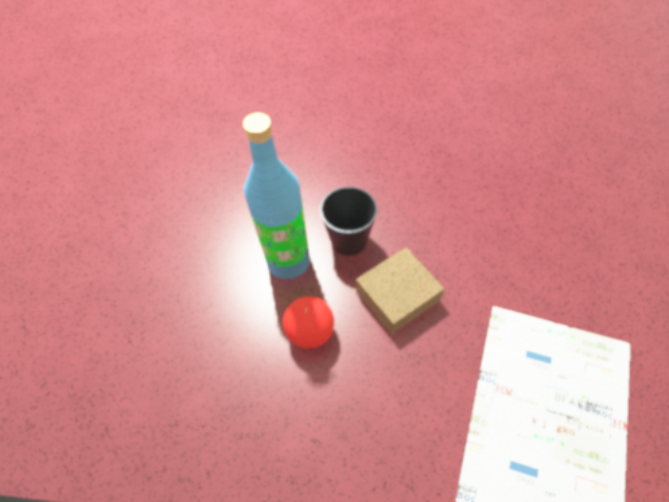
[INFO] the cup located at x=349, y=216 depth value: 814 millimeters.
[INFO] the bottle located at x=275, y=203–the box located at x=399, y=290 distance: 235 millimeters.
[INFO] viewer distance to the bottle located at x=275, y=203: 621 millimeters.
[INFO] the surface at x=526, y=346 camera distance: 707 millimeters.
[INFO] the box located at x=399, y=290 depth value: 719 millimeters.
